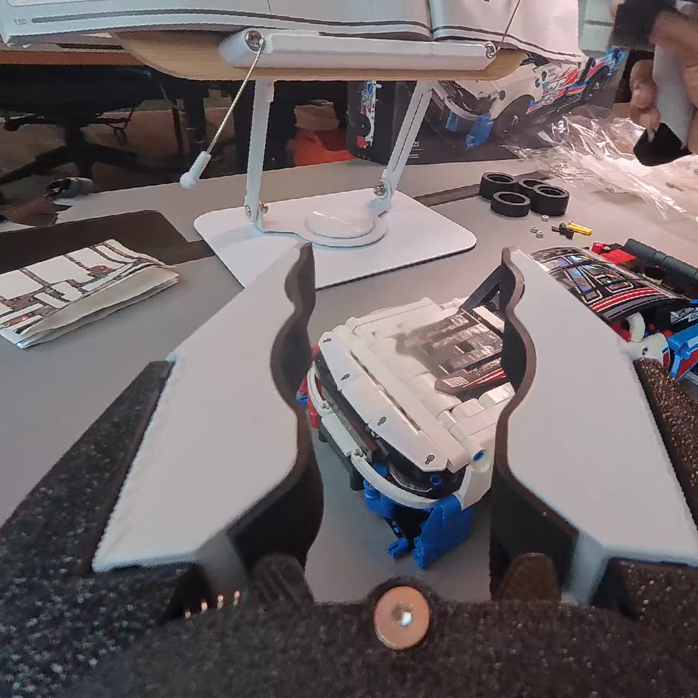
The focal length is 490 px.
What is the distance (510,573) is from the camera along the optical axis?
6.1cm

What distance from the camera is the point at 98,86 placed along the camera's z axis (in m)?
1.602

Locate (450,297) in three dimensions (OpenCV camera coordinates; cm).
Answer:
(8.2, -4.4, 37.3)

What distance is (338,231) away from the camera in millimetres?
433

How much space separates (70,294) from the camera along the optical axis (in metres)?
0.342

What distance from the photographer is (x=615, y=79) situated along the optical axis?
65.6cm

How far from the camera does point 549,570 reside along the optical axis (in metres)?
0.060

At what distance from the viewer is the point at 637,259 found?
0.331 m

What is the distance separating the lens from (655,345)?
9.85 inches

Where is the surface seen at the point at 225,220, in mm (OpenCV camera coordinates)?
(-107, -122, 459)

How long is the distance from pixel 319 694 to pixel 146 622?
0.023 metres

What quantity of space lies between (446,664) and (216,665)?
0.023 meters

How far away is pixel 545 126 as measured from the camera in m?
0.665

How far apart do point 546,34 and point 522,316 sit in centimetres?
46.3

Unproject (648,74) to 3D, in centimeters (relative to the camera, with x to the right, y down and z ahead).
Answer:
(21.6, -19.9, 30.7)
